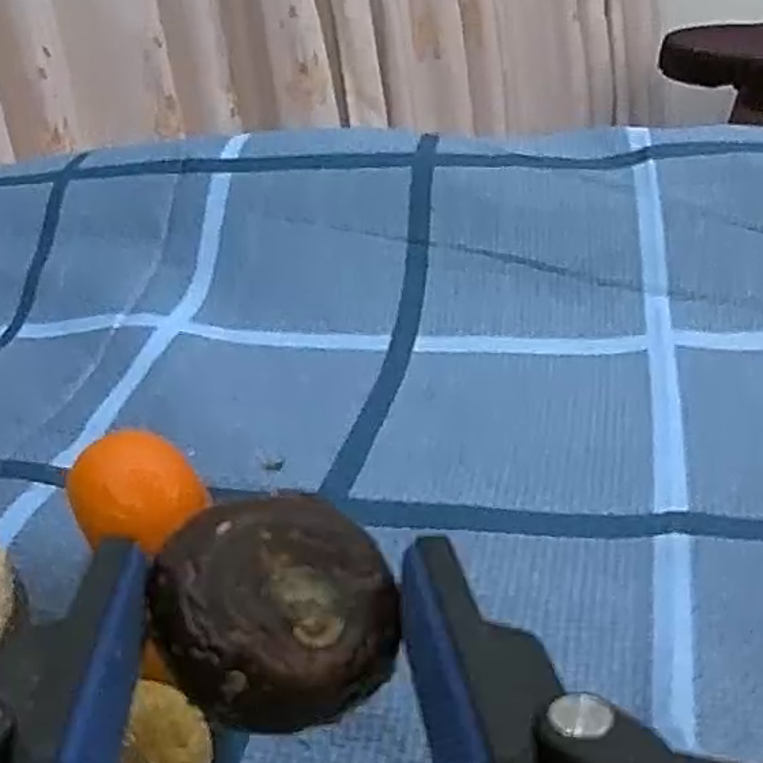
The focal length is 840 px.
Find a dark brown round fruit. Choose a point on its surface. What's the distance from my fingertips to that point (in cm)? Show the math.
Where the fingertips would meet: at (274, 581), depth ≈ 12.9 cm
Dark brown round fruit: at (274, 601), depth ≈ 11.5 cm
Ahead = object depth - fingertip depth = 11.5 - 12.9 = -1.4 cm
Right of the fingertips ≈ 0.0 cm
Down from the fingertips ≈ -0.1 cm
Total distance = √(ahead² + right² + down²) = √((-1.4)² + 0.0² + (-0.1)²) = 1.4 cm
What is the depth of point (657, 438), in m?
0.25
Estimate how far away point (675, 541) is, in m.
0.21
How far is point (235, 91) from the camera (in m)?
1.45
